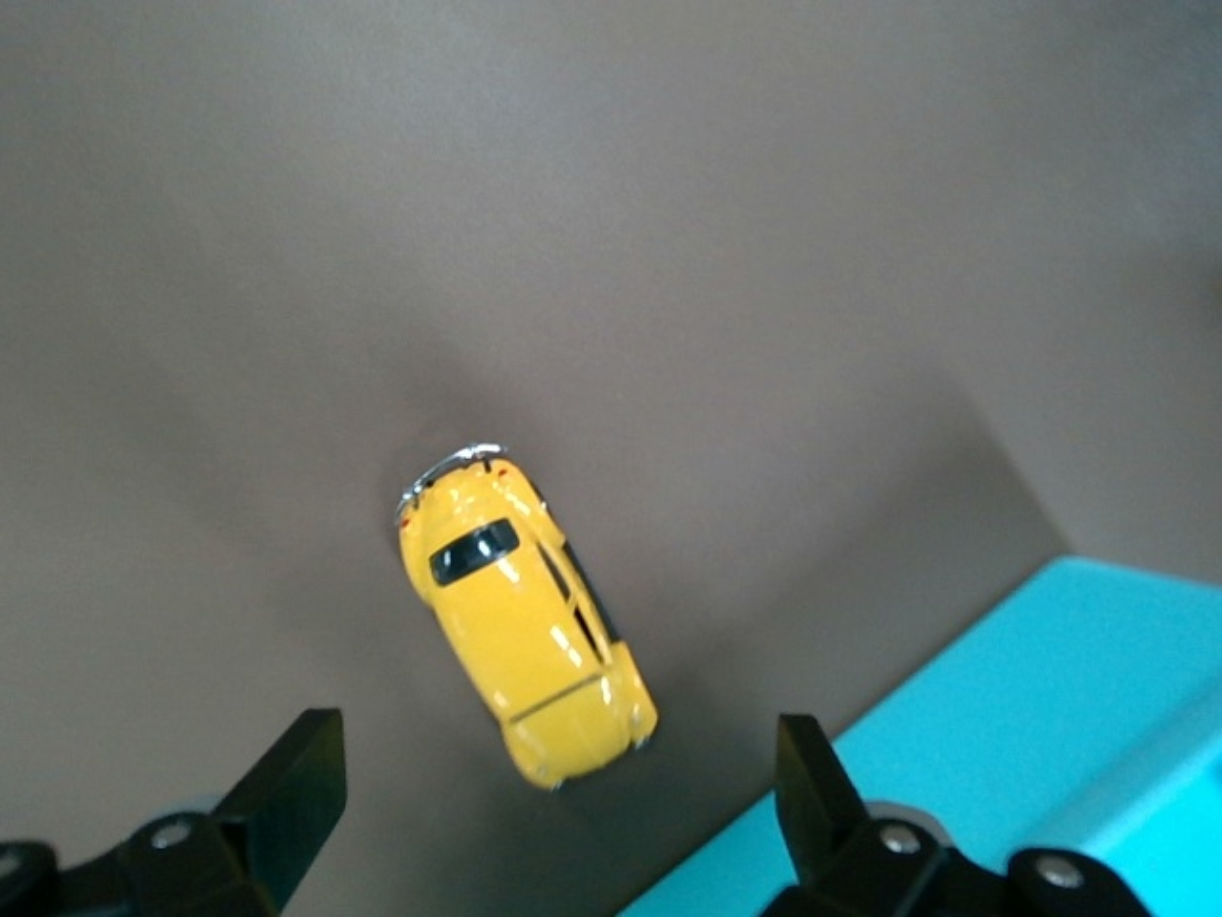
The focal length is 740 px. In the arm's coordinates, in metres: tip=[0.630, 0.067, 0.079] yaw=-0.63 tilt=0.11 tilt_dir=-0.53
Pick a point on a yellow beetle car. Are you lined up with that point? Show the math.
Yellow beetle car: pixel (489, 562)
Where the gripper would land: (558, 649)
Error right in the picture ~ -0.018 m
Error up in the picture ~ 0.026 m
Picture right, in the arm's axes = (cos(yaw), sin(yaw)) = (cos(-0.63), sin(-0.63)) = (0.808, -0.589)
Picture up, in the arm's axes = (-sin(yaw), cos(yaw)) = (0.589, 0.808)
Move = error right * picture right + error up * picture up = -0.018 * (0.808, -0.589) + 0.026 * (0.589, 0.808) = (0.001, 0.032) m
Goal = tip + move = (0.630, 0.067) + (0.001, 0.032) = (0.631, 0.099) m
Length of the move = sqrt(0.001**2 + 0.032**2) = 0.032 m
Lined up (within 0.02 m)? 0.032 >= 0.02, so no
